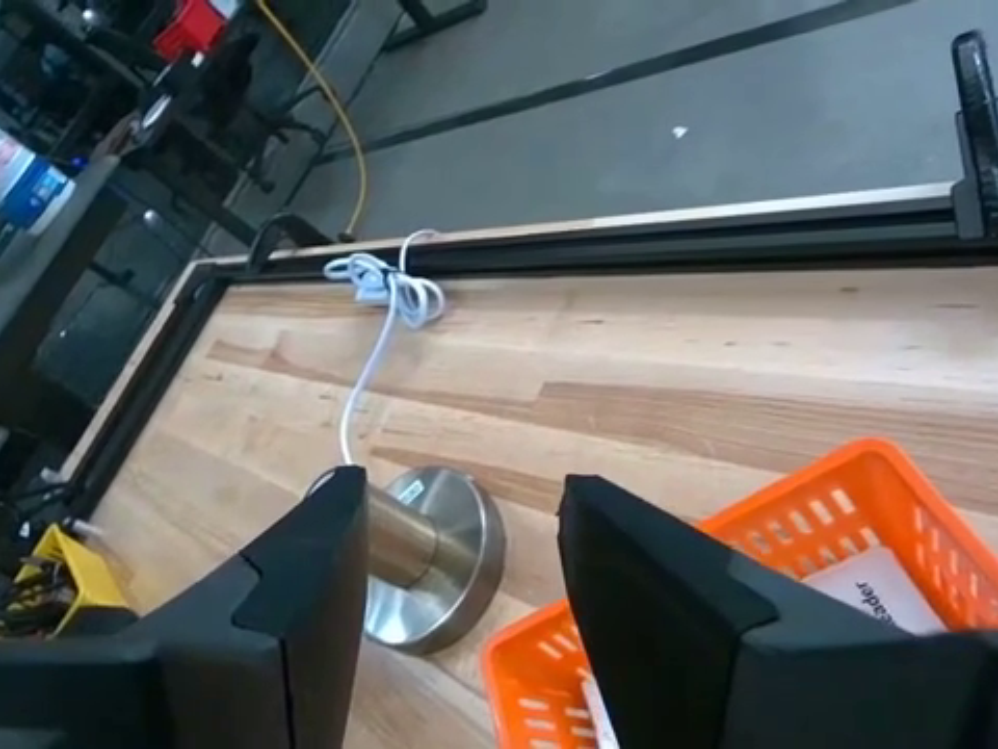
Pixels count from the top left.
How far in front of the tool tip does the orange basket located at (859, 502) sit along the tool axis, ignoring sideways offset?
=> The orange basket located at (859, 502) is 9 centimeters ahead.
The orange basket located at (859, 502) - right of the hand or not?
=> Yes.
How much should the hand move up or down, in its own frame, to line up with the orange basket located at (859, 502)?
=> The orange basket located at (859, 502) is 5 centimeters down.
